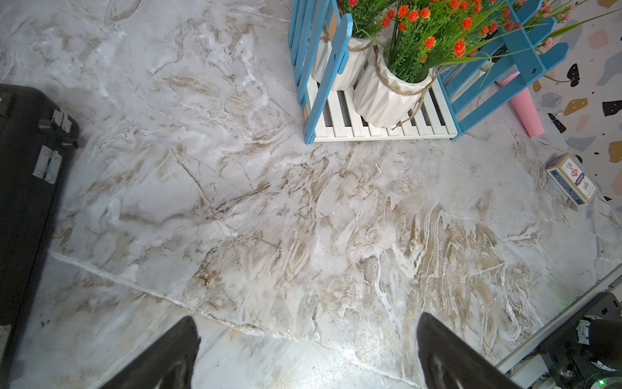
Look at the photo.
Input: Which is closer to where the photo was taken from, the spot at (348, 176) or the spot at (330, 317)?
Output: The spot at (330, 317), by the look of it.
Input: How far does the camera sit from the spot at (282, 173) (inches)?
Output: It's roughly 12in from the lens.
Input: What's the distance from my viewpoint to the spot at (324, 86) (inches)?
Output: The spot at (324, 86) sits about 9in away.
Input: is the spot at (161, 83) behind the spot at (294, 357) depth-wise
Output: yes
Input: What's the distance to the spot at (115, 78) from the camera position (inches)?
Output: About 12in from the camera.
